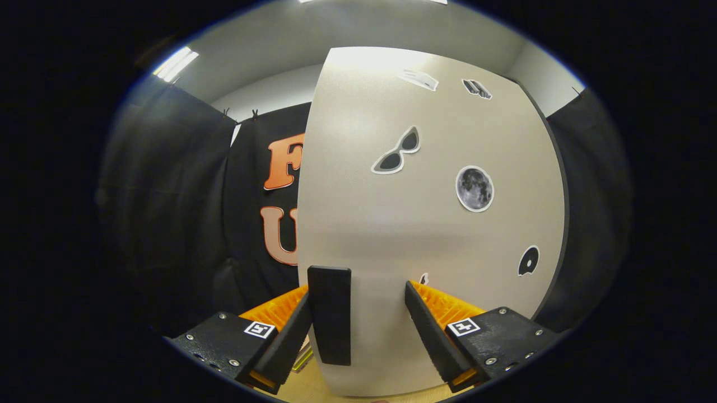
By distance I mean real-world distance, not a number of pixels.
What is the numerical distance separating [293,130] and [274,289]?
0.968m

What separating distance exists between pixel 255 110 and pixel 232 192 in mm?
736

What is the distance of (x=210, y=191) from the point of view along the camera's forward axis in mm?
724

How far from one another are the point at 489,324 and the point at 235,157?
1.257m

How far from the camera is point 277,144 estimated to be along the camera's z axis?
2.823 ft

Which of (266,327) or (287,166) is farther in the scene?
(287,166)

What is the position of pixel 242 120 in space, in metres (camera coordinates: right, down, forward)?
(-0.902, -0.757, 0.982)

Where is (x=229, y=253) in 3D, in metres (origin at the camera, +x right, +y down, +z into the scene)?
(-0.744, 0.282, 0.789)

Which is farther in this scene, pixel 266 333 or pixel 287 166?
pixel 287 166

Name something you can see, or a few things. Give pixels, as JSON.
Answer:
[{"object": "shoe cabinet door", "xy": [425, 224]}, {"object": "black upright handle", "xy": [329, 315]}]

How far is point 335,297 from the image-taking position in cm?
12.2

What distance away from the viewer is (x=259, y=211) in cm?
82.8

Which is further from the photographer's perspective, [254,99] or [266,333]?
[254,99]

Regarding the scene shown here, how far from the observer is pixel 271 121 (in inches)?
35.42

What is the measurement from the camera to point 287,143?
2.777 feet

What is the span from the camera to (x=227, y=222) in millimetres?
818

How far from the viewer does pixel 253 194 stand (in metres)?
0.845

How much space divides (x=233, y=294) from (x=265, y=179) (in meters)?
0.750
